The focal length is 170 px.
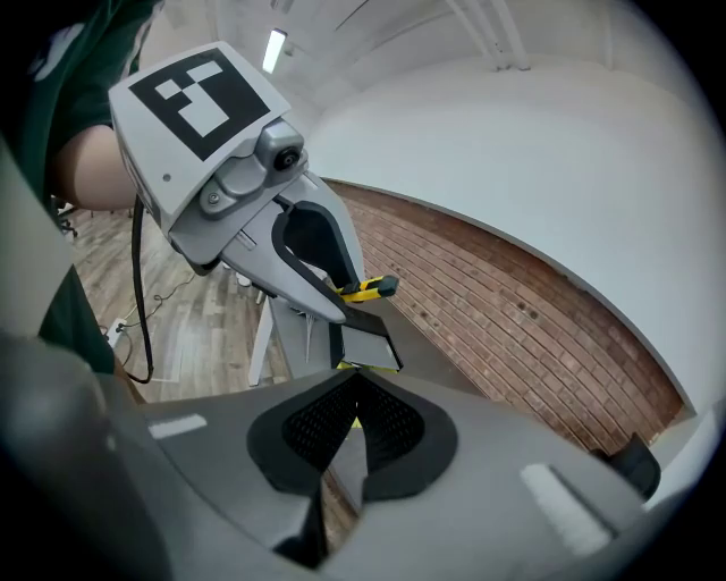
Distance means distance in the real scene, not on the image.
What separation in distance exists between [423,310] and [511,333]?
495 millimetres

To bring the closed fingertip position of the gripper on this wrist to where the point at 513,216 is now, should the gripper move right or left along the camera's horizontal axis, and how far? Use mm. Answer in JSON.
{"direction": "right", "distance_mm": 698}

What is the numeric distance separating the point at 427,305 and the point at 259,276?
1.032m

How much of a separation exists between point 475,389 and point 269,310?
1051mm

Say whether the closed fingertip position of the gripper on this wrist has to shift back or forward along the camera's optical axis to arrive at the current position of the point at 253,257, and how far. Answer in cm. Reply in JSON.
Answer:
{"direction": "back", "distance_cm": 1.9}

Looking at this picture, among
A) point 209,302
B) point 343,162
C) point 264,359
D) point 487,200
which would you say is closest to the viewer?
point 487,200

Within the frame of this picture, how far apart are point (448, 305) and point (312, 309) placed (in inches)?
37.98

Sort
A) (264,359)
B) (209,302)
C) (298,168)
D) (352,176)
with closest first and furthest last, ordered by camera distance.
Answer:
1. (298,168)
2. (264,359)
3. (209,302)
4. (352,176)

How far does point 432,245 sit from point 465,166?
0.512 m

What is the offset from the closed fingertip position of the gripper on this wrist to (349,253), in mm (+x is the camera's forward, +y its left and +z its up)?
(35, 2, 80)

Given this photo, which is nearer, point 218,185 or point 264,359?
point 218,185

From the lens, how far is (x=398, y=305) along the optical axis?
1.147m

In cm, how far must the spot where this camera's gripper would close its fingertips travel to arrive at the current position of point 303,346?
42.4

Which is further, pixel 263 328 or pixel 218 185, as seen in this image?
pixel 263 328

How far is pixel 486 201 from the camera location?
692mm

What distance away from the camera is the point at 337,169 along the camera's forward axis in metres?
1.800

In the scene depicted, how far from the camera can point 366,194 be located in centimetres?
153.8

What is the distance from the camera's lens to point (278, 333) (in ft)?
1.558

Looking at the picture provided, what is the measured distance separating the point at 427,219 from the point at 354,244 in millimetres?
1107

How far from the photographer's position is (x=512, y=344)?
0.641 m

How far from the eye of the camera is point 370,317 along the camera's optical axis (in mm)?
682

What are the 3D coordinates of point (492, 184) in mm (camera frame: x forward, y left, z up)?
(664, -662, 507)

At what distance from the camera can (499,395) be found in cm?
62.2

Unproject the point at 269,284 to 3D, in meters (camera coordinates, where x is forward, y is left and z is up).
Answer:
(0.092, 0.052, 0.001)

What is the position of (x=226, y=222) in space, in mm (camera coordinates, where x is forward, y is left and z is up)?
(76, 72, 34)

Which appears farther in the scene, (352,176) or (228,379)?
(352,176)

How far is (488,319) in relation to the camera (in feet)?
2.443
